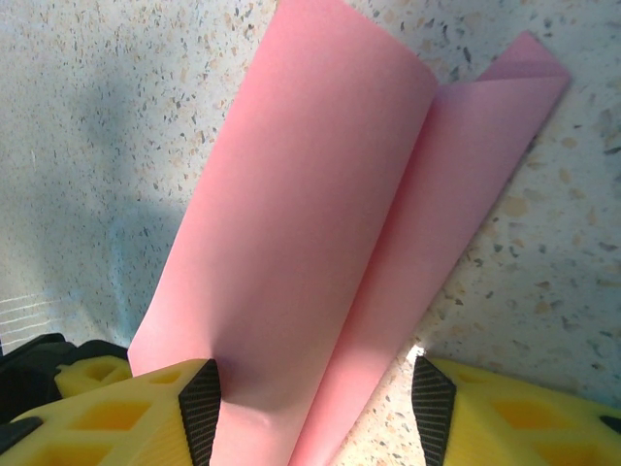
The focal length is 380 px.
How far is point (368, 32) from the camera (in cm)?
7.4
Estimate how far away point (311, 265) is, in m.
0.089
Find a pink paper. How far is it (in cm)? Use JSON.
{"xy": [481, 123], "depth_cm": 7.5}
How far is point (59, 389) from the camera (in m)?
0.139
